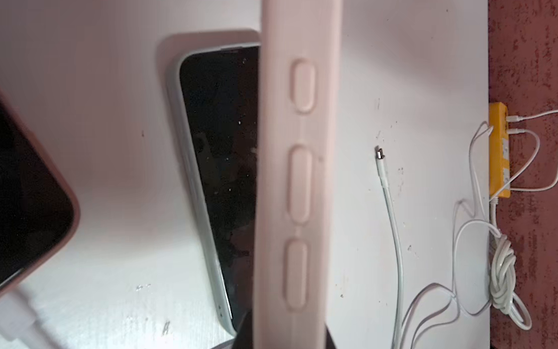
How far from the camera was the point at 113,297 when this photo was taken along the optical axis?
157 millimetres

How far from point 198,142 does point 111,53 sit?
0.054 meters

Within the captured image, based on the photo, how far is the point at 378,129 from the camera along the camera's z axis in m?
0.314

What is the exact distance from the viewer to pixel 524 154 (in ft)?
2.025

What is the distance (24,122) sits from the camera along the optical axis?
127 mm

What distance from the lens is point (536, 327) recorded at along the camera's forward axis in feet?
2.067

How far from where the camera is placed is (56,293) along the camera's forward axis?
141mm

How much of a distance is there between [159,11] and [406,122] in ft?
0.914

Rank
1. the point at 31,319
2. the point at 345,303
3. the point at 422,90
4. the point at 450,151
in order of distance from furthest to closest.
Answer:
1. the point at 450,151
2. the point at 422,90
3. the point at 345,303
4. the point at 31,319

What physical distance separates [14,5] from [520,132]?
0.736 m

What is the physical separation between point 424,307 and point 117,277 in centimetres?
35.7

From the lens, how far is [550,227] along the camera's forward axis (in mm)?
603

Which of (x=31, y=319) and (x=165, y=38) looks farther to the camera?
(x=165, y=38)

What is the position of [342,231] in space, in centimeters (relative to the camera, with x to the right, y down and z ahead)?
(5.1, 4.2, 28.2)

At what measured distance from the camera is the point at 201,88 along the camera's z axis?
16.8 cm

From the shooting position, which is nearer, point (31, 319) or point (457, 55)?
point (31, 319)

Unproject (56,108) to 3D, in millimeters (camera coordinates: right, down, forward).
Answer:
(-88, -25, 133)

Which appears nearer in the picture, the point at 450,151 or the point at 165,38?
the point at 165,38

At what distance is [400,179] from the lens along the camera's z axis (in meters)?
0.351

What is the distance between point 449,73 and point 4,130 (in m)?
0.474

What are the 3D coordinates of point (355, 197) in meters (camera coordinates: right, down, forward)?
(0.065, 0.017, 0.293)

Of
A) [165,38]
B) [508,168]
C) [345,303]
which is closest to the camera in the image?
[165,38]

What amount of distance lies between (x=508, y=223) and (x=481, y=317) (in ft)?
0.584
